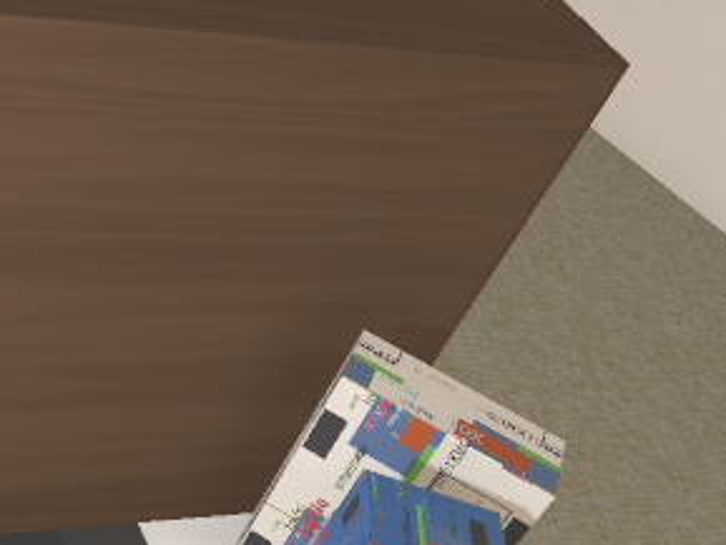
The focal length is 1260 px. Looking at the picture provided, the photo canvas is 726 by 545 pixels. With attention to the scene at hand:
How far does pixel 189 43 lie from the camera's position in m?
0.470

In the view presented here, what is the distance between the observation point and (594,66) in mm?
586

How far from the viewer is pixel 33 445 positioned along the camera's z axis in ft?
1.989

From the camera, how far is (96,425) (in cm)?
61.6

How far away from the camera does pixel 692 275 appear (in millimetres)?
2857
